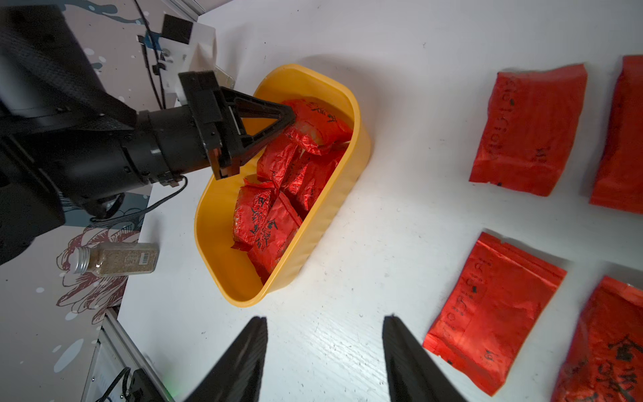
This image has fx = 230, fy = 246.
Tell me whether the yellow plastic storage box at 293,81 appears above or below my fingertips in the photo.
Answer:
above
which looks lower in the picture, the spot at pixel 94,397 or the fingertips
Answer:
the spot at pixel 94,397
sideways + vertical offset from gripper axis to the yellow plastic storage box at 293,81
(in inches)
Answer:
1.5 inches to the left, 3.3 inches up
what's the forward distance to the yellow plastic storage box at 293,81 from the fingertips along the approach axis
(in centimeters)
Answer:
24.2 centimeters
